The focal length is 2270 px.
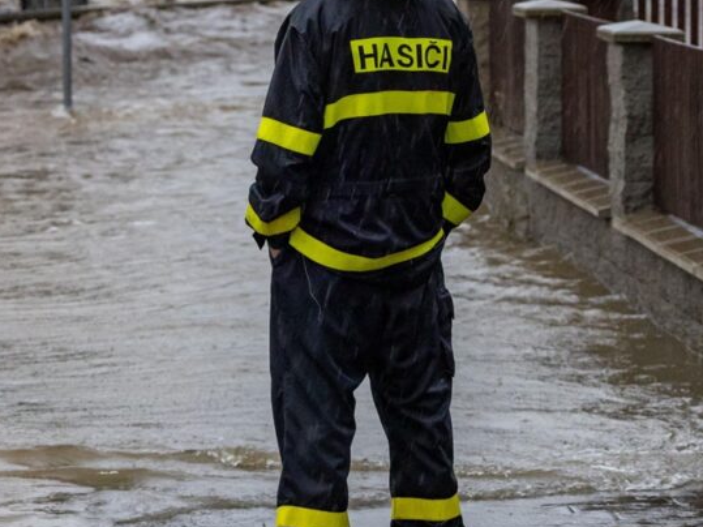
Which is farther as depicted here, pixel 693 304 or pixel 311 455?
pixel 693 304

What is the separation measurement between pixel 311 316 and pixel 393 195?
1.24 feet

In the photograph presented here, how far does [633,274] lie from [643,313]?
31 centimetres

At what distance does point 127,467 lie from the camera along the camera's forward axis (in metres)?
8.39

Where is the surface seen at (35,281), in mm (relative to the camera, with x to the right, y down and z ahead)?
(-1829, 102, 13122)

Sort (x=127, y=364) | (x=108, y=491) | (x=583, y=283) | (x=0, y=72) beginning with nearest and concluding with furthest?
(x=108, y=491)
(x=127, y=364)
(x=583, y=283)
(x=0, y=72)

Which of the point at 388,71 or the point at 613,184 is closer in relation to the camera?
the point at 388,71

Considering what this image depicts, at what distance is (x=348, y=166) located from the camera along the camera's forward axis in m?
5.80

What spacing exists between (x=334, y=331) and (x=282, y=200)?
0.39m

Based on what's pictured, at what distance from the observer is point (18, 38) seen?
30.0m

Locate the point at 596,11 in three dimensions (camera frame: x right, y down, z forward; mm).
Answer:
(2033, -2092, 18742)

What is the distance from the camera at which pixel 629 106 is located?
39.4 feet

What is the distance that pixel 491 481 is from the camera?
8.15 metres

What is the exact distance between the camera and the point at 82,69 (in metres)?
28.2

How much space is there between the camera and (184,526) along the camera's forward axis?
6.98m

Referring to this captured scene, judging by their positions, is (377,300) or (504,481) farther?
(504,481)

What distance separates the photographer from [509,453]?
869 cm

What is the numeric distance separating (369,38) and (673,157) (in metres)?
5.99

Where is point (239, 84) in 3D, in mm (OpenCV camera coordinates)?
(-1327, -2122, 26756)

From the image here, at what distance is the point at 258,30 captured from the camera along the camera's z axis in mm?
31430

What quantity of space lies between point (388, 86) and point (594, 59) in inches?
300

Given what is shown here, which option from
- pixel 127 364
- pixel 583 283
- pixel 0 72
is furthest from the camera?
pixel 0 72

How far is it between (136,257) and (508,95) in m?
3.39
